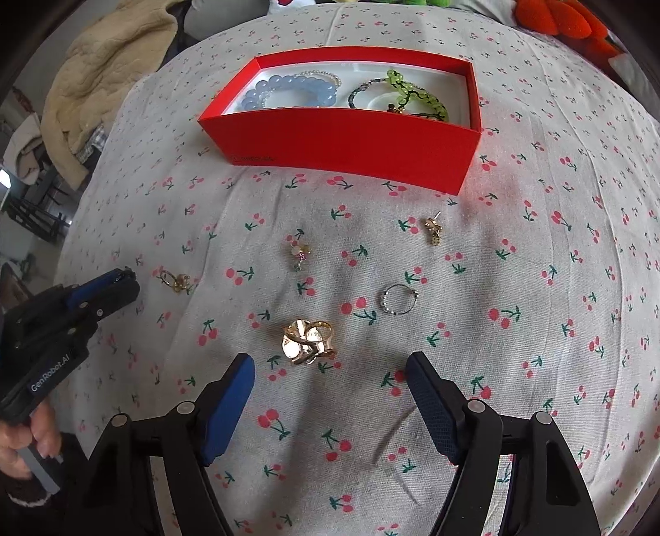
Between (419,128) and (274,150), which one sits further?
(274,150)

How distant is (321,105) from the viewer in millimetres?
128

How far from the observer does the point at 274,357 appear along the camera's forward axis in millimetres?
129

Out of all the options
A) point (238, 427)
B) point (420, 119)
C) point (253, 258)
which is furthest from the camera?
point (253, 258)

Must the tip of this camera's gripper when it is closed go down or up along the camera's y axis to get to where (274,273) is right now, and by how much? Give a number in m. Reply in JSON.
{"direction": "up", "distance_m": 0.046}

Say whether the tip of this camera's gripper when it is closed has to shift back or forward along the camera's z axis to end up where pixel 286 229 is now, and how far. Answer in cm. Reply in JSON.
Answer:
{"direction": "forward", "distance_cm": 2.2}

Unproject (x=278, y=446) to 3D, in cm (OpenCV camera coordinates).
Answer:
(-2.7, 8.1, 11.1)

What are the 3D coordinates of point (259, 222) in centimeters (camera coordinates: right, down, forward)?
(-4.7, -4.4, 15.7)

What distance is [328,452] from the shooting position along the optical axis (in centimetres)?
10.2

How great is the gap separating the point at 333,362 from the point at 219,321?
72 mm

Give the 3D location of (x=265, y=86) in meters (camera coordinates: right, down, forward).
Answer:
(-0.051, -0.156, 0.144)

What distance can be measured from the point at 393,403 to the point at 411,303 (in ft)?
0.165

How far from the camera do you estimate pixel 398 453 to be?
94 mm

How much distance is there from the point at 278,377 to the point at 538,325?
14.2 centimetres

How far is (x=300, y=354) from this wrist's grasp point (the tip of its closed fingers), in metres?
0.018

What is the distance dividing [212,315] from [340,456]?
0.107 metres

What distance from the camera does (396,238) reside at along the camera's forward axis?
5.30 inches

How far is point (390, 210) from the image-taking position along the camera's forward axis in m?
0.140

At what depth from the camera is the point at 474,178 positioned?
0.452ft

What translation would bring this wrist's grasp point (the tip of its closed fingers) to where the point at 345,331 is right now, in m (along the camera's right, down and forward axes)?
(0.006, -0.016, -0.003)

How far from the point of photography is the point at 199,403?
0.237 ft

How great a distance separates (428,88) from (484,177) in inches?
2.84

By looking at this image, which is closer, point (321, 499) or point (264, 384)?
point (321, 499)

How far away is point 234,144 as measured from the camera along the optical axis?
0.496 ft

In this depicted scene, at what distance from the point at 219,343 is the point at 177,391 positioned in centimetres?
4.4

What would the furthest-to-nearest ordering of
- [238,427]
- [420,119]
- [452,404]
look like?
[238,427] → [420,119] → [452,404]
